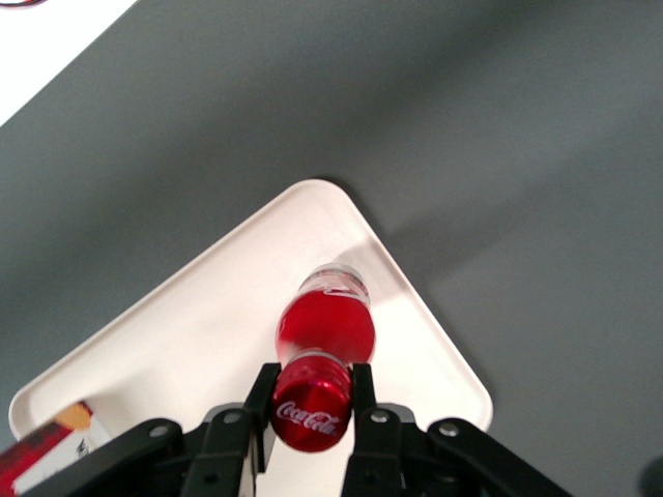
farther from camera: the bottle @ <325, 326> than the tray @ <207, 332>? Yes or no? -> No
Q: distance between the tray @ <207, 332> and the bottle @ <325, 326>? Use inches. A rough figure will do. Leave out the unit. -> 8
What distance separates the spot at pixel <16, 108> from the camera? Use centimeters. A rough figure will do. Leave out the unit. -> 32
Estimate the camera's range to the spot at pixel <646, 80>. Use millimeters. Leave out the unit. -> 299
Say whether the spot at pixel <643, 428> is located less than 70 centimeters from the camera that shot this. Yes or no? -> Yes
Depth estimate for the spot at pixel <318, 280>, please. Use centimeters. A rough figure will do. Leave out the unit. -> 23
